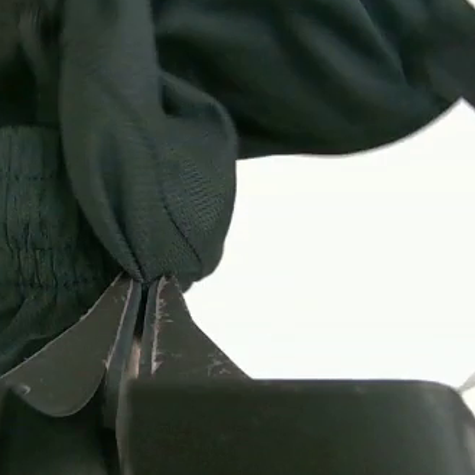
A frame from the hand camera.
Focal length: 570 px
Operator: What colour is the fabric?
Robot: The fabric is a very dark green, close to black.
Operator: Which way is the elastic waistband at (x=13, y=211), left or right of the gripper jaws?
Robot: Left.
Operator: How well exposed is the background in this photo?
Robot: It is very bright and washed out, so almost no detail shows in it.
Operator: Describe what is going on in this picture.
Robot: A gripper with two dark, scuffed jaws is pinching a fold of dark cloth. More of the cloth, including a gathered, ribbed part, fills the left side and the top. The rest of the background is plain and bright white.
